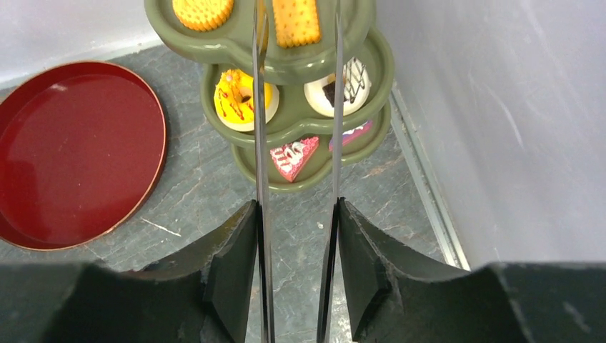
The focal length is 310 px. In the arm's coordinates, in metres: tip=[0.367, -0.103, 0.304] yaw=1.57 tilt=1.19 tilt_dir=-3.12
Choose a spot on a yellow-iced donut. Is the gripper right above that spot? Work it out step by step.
Yellow-iced donut: pixel (234, 103)
Going straight down, the gripper lands at: (311, 246)
Gap right in the picture ≈ -0.074 m
Gap up in the picture ≈ 0.133 m
Picture right, in the arm's axes = (cos(yaw), sin(yaw)) = (cos(1.57), sin(1.57)) = (0.001, 1.000)
Picture up, in the arm's axes = (-sin(yaw), cos(yaw)) = (-1.000, 0.001)
Move = gap right · picture right + gap up · picture up = -0.074 · (0.001, 1.000) + 0.133 · (-1.000, 0.001) = (-0.133, -0.074) m
Goal = tip + move = (0.367, -0.103) + (-0.133, -0.074) = (0.234, -0.177) m
Distance to move = √((-0.133)² + (-0.074)²) = 0.152 m
Lined up (within 0.02 m)? 0.152 ≥ 0.02, so no
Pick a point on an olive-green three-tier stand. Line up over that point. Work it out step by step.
Olive-green three-tier stand: pixel (219, 48)
Going straight down, the gripper lands at: (311, 246)
Gap right in the picture ≈ -0.061 m
Gap up in the picture ≈ 0.125 m
Picture right, in the arm's axes = (cos(yaw), sin(yaw)) = (cos(1.57), sin(1.57)) = (0.001, 1.000)
Picture up, in the arm's axes = (-sin(yaw), cos(yaw)) = (-1.000, 0.001)
Move = gap right · picture right + gap up · picture up = -0.061 · (0.001, 1.000) + 0.125 · (-1.000, 0.001) = (-0.125, -0.061) m
Goal = tip + move = (0.367, -0.103) + (-0.125, -0.061) = (0.242, -0.164) m
Distance to move = √((-0.125)² + (-0.061)²) = 0.139 m
Already lined up (within 0.02 m)? 0.139 ≥ 0.02, so no
